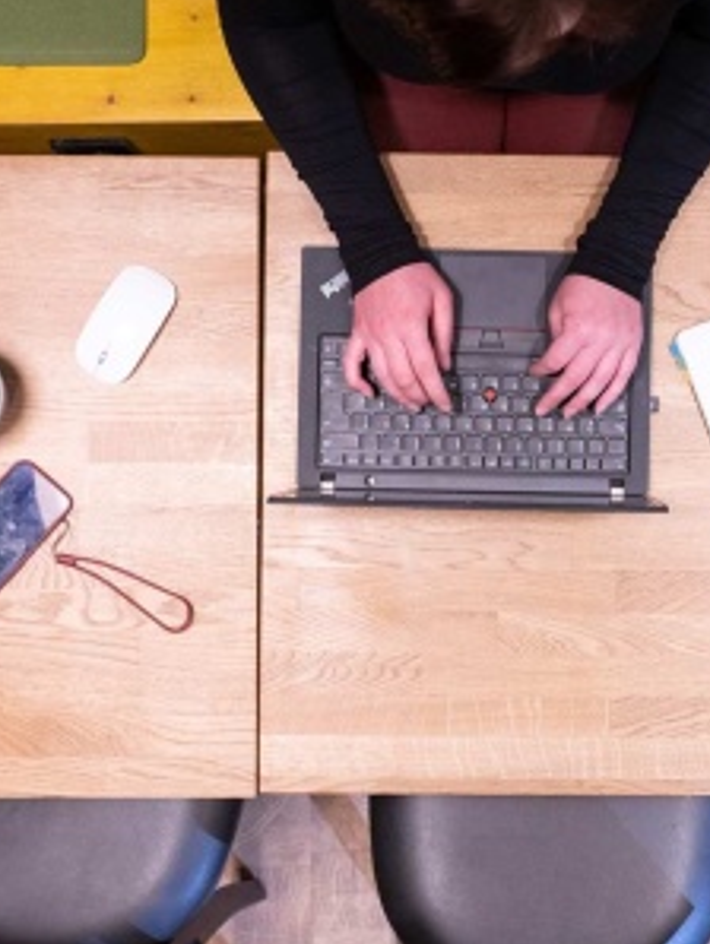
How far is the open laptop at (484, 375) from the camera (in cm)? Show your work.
Opposite edges: (299, 375), (650, 382)
Actual span ≈ 34.4 cm
Span in pixels = √((650 − 299)² + (382 − 375)²) = 351 px
Focal length ≈ 1380 px
Distance = focal length × actual span ÷ span in pixels = 1380 × 34.4 ÷ 351 = 135.2 cm
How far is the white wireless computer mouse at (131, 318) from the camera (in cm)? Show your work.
Opposite edges: (157, 271), (92, 378)
Actual span ≈ 12.7 cm
Span in pixels = √((157 − 92)² + (378 − 271)²) = 125 px
Distance = focal length × actual span ÷ span in pixels = 1380 × 12.7 ÷ 125 = 140.2 cm
